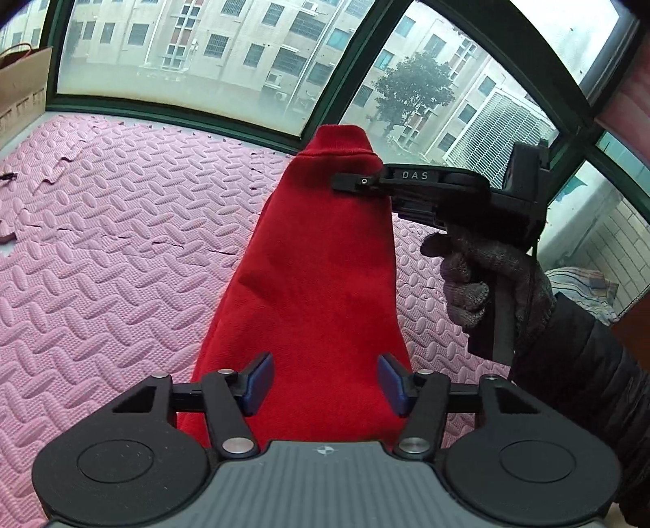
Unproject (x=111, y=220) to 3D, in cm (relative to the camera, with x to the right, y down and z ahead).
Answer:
(-22.1, -6.7, 24.7)

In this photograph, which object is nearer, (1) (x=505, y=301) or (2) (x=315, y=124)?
(1) (x=505, y=301)

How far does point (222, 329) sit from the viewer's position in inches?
7.63

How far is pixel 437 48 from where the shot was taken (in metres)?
0.42

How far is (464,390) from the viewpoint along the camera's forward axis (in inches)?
3.47

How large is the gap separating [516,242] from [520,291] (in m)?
0.04

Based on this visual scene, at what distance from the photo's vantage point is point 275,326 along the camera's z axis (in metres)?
0.20

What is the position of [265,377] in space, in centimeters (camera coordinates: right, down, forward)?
(-2.6, 3.8, 12.2)

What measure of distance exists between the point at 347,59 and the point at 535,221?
1.452 ft

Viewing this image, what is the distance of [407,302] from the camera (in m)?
0.37

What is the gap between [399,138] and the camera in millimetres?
585

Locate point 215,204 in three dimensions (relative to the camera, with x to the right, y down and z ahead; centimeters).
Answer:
(-13.2, -9.7, 33.1)

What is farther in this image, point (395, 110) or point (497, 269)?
point (395, 110)

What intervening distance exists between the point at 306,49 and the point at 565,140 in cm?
71.0

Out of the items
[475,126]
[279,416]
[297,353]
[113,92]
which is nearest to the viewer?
[279,416]

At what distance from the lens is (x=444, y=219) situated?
0.23 metres

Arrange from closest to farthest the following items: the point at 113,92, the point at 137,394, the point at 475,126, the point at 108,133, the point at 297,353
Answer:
the point at 137,394
the point at 297,353
the point at 108,133
the point at 113,92
the point at 475,126

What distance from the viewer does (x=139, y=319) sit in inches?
8.00

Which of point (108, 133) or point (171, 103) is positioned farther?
point (171, 103)

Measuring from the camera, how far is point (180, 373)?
19.5cm

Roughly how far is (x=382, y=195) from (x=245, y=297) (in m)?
0.14

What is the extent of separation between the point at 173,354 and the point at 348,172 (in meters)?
0.22

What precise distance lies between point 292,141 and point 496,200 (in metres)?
0.45
